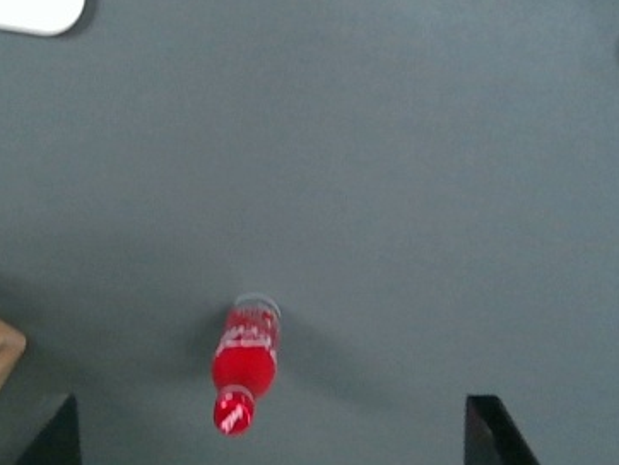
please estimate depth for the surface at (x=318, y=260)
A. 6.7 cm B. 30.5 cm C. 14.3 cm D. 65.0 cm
D. 65.0 cm
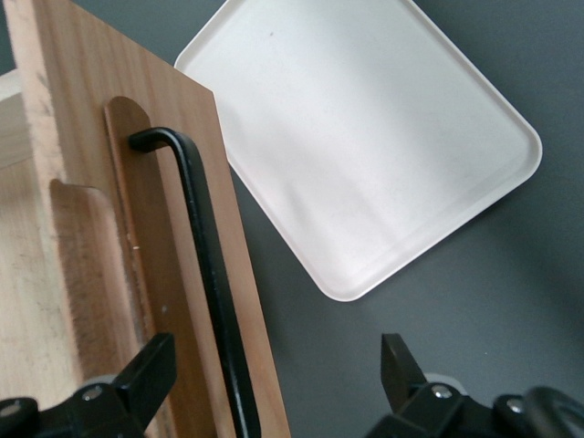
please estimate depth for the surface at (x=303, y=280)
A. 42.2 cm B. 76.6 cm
A. 42.2 cm
